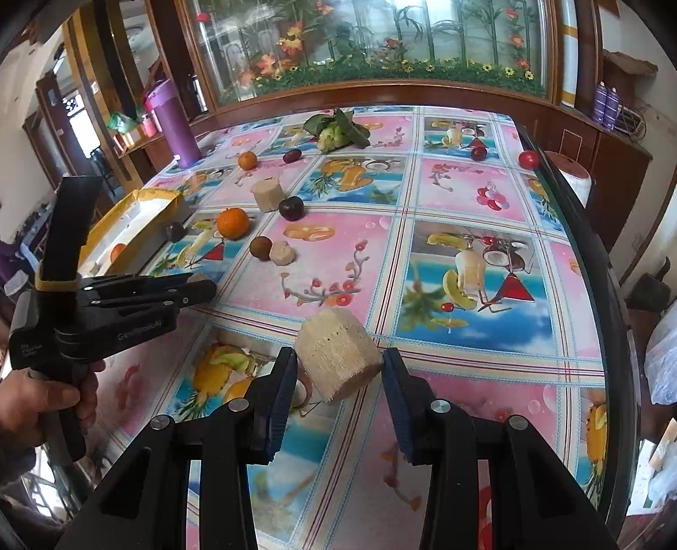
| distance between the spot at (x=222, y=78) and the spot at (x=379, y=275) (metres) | 1.617 |
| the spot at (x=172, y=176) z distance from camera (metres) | 0.502 |
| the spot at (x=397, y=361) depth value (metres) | 0.103 |
